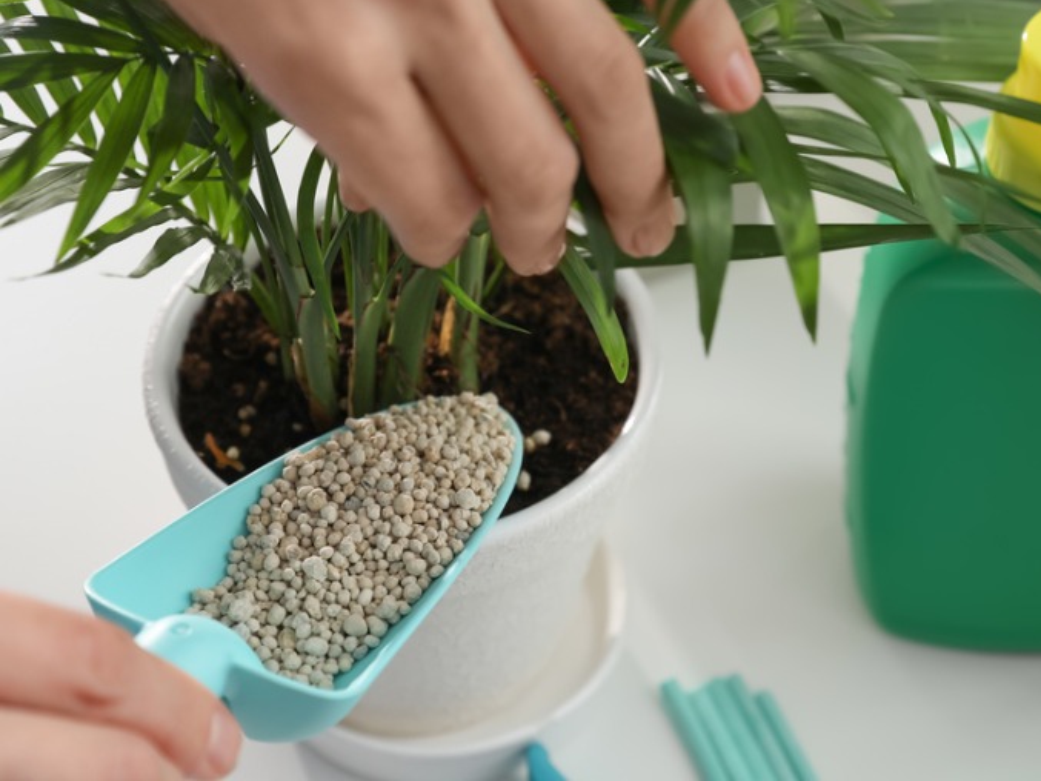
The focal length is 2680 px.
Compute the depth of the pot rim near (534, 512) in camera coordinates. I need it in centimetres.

It's about 77.2 cm away.

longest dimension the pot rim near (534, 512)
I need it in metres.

About 0.155 m, I think.

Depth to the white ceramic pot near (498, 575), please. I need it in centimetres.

78.7 cm.

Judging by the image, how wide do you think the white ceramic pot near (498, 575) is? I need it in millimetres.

roughly 140 mm

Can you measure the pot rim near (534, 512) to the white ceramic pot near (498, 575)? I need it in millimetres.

Roughly 28 mm in a straight line.

